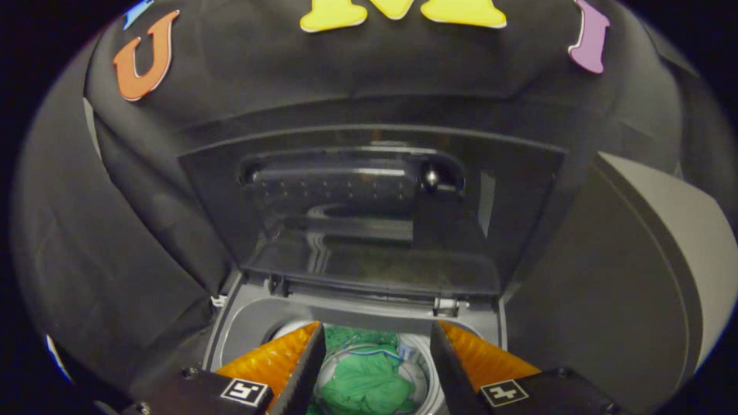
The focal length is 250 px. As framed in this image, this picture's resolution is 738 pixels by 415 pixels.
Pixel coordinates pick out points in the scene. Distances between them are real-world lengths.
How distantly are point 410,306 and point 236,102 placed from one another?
543 millimetres

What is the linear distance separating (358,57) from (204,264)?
3.224 feet

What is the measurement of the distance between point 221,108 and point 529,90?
0.646 m

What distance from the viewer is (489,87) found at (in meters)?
0.386

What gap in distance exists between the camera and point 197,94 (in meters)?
0.398

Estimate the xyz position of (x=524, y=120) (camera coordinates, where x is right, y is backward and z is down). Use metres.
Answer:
(0.322, -0.421, -0.220)

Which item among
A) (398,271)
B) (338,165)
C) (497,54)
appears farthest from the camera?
(497,54)

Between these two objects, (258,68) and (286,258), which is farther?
(258,68)

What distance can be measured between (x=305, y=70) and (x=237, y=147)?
1.003 feet

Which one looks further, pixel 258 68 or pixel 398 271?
pixel 258 68

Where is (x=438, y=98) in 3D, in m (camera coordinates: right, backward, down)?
(0.127, -0.418, -0.241)

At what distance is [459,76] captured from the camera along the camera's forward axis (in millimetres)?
380

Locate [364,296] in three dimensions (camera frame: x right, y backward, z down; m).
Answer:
(-0.007, -0.303, 0.131)

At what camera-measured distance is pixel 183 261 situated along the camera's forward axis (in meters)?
0.761

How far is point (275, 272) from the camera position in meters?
0.310

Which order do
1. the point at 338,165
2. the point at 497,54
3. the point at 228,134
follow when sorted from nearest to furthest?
the point at 338,165, the point at 497,54, the point at 228,134

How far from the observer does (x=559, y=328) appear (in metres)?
0.201

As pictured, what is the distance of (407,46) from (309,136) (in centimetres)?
33.4

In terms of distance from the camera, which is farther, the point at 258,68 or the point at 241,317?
the point at 258,68

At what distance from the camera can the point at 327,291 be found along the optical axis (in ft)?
1.026

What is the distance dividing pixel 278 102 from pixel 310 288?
1.317ft

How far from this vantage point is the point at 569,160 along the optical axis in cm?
45.2

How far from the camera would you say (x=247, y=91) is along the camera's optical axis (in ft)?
1.359
